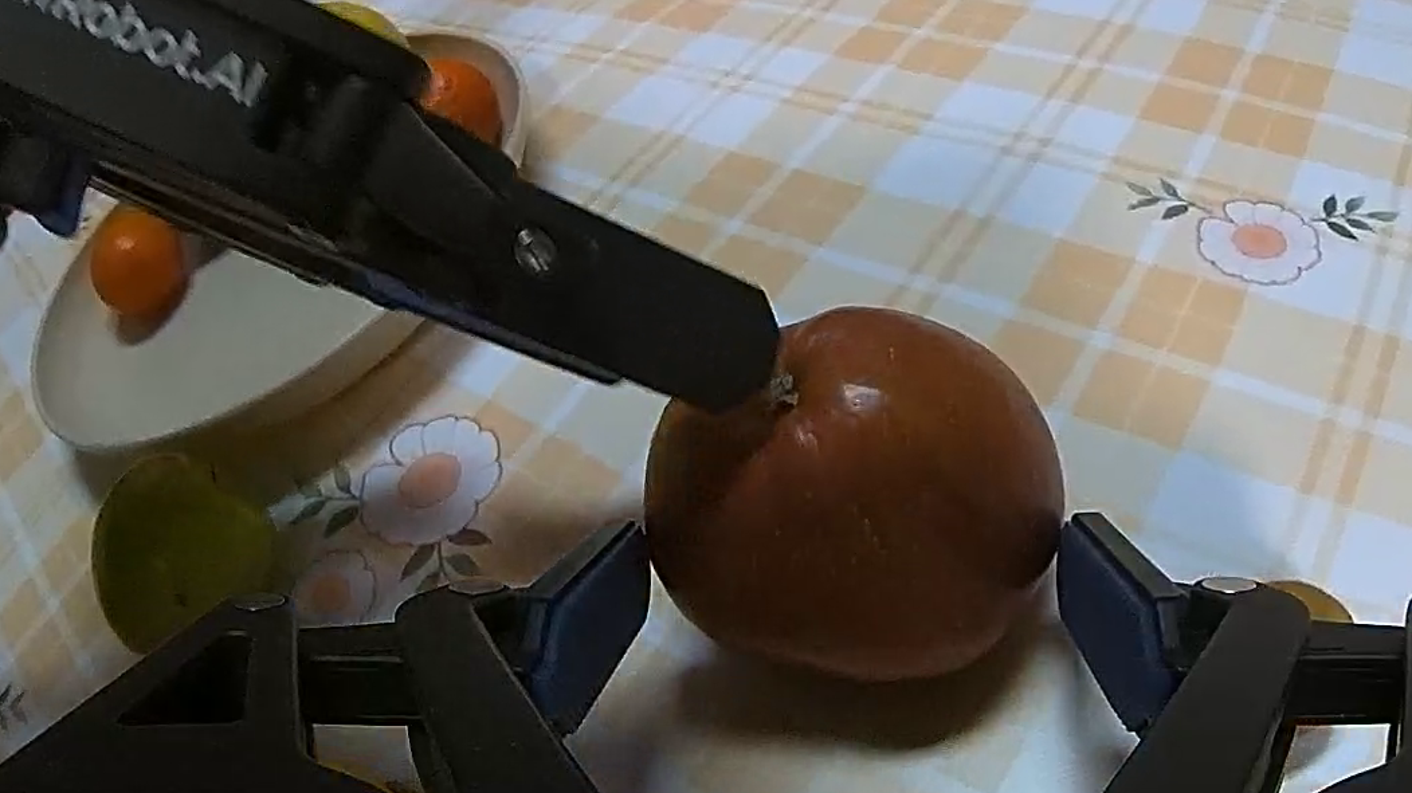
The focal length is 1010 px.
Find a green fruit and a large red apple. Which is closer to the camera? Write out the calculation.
Green fruit: pixel (179, 544), depth ≈ 17.7 cm
Large red apple: pixel (866, 519), depth ≈ 12.4 cm
Comparison: 12.4 < 17.7
Closer to the camera: large red apple
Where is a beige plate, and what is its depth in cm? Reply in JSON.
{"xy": [262, 344], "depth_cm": 26.9}
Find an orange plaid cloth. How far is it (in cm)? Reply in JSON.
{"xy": [1380, 278], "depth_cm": 21.7}
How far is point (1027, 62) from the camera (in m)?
0.304
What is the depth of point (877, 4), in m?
0.346
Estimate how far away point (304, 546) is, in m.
0.217
